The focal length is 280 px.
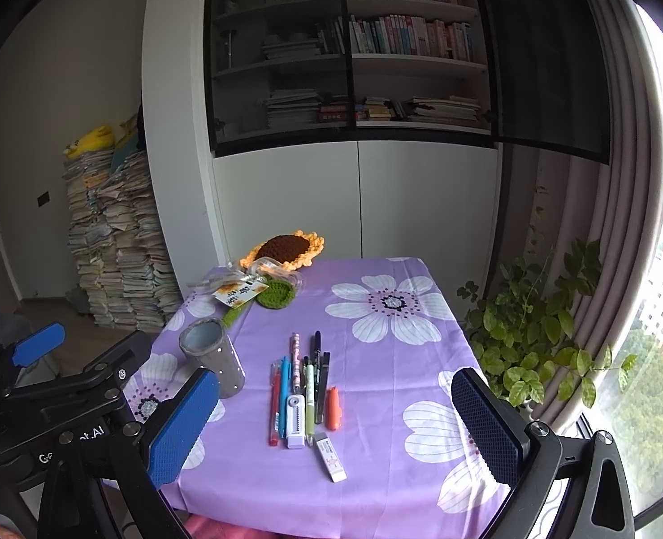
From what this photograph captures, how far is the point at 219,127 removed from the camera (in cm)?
86.4

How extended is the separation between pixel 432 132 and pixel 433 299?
2.056 feet

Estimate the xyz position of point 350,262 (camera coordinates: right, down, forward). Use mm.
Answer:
(50, -19, 714)

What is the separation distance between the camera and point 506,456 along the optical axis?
0.183 ft

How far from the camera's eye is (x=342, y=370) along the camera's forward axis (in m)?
0.389

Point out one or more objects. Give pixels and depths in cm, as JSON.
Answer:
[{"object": "eraser", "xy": [330, 457], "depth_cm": 25.4}]

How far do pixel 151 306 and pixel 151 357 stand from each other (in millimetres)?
1017

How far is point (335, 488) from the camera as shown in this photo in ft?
0.738

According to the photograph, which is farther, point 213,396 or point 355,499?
point 355,499

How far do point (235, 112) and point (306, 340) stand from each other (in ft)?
2.834

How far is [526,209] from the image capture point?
794 millimetres

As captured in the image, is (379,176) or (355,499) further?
(379,176)

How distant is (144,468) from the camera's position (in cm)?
4.5

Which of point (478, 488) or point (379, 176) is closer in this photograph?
point (478, 488)

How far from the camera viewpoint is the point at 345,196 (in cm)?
93.5

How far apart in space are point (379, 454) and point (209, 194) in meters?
0.946

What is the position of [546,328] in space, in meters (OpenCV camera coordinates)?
(0.558, 0.141, 0.547)

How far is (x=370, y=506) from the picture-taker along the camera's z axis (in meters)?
0.204
